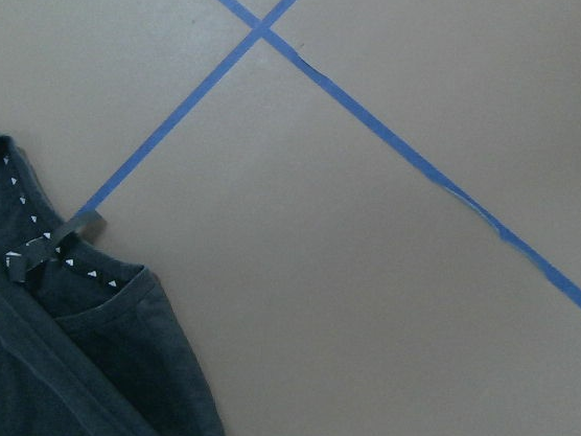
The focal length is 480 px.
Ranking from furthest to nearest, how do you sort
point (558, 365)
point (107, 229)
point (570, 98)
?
point (107, 229)
point (570, 98)
point (558, 365)

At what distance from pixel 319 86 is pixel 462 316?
8.18 inches

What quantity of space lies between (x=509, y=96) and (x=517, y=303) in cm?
15.5

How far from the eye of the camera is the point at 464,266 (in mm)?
345

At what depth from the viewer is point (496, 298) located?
337 millimetres

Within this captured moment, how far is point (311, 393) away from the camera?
0.348 meters

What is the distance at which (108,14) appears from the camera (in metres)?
0.437

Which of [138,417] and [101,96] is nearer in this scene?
[138,417]

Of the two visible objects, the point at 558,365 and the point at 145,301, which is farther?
the point at 145,301

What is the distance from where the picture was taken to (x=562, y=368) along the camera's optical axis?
1.057 ft

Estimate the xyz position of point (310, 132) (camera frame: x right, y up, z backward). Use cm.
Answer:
(1.6, 6.8, -38.3)

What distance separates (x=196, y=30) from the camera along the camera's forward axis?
0.418 meters

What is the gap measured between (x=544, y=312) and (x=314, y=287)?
16.2cm

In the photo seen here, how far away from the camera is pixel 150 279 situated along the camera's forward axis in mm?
373

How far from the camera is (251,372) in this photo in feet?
1.173

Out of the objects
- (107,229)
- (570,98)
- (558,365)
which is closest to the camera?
(558,365)

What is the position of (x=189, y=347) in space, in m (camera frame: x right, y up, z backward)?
(-0.075, -0.097, -0.365)

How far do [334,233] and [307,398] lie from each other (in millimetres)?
121

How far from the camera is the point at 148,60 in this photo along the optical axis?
1.381 feet

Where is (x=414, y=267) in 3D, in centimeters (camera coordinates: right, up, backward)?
(9.0, -3.6, -35.1)

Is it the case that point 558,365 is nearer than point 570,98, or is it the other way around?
point 558,365

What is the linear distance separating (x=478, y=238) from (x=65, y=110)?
0.358 m

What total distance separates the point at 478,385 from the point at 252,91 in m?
0.280
